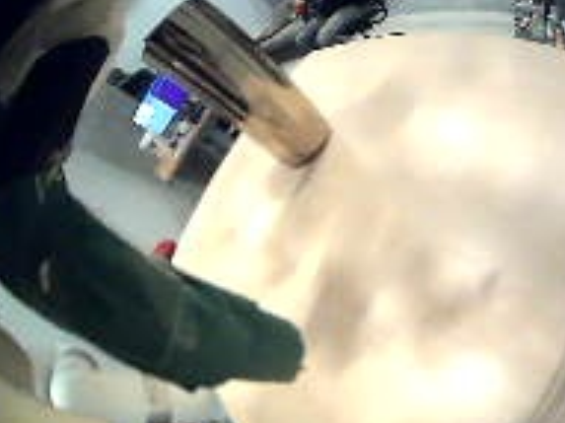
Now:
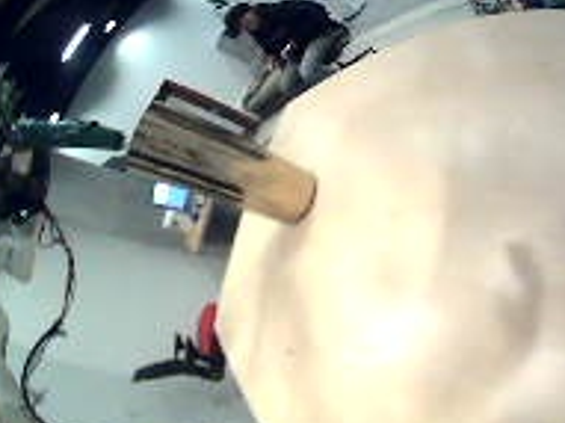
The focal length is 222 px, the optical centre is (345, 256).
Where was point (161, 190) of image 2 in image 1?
[144, 112]
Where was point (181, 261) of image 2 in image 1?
[148, 187]
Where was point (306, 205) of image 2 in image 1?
[312, 151]
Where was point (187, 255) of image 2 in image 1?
[156, 183]
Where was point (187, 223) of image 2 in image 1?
[164, 149]
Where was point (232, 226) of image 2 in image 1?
[211, 162]
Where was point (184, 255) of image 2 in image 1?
[153, 182]
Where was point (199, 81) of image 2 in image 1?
[218, 9]
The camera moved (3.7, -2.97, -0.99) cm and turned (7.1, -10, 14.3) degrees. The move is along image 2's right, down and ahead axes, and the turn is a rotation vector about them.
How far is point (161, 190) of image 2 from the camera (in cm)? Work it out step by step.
Same point in image 1: (144, 112)
Lens distortion: too large to triangulate
Depth ≈ 168.6 cm
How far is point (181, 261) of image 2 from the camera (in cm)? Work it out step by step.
Same point in image 1: (148, 187)
Lens distortion: too large to triangulate
Depth ≈ 233.0 cm
